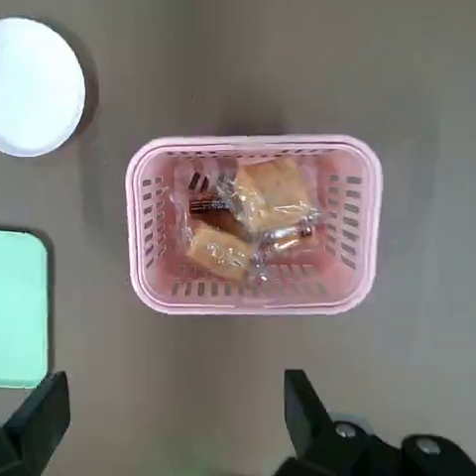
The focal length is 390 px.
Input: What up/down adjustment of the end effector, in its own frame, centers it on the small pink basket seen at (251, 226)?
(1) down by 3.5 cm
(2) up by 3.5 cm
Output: (2)
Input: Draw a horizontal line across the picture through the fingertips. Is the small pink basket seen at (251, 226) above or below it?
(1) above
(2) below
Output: (1)
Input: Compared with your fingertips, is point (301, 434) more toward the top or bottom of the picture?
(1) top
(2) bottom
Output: (2)
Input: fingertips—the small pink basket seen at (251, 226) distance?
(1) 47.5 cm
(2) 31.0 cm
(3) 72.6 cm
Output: (2)
